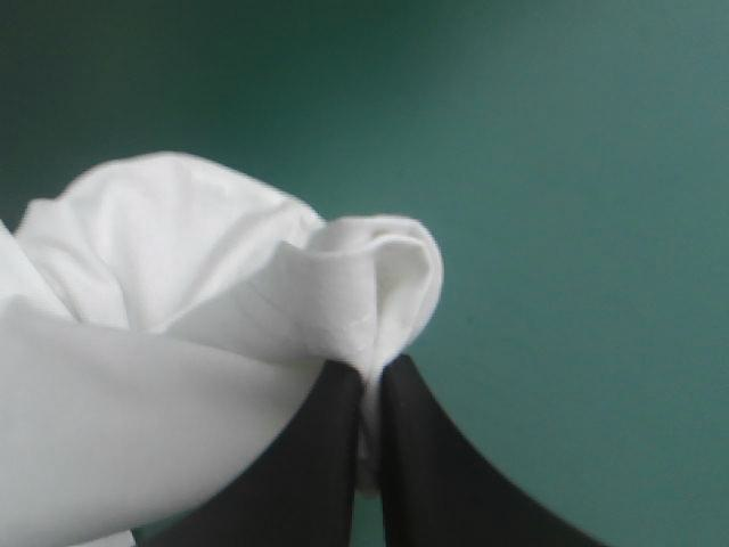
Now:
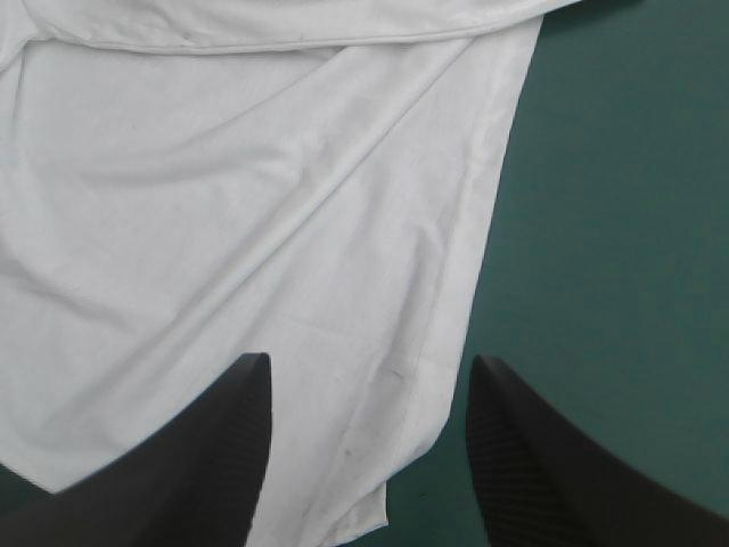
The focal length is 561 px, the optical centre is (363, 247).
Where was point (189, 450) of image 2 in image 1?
on the gripper
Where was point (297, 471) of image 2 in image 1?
out of view
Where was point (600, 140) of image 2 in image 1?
[534, 265]
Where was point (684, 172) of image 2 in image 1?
[617, 303]
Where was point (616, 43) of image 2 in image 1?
[546, 164]
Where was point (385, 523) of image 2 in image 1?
out of view
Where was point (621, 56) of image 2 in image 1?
[551, 177]
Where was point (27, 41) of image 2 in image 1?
out of view
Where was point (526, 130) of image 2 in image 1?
[459, 250]
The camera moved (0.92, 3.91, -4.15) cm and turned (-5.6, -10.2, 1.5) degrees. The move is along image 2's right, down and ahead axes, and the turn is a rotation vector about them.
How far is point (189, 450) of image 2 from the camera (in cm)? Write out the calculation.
In image 1: it moves with the camera, so can't triangulate
Depth ~ 8.1 cm
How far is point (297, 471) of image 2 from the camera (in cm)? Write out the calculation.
In image 1: out of view, so can't triangulate
Depth ~ 29.9 cm
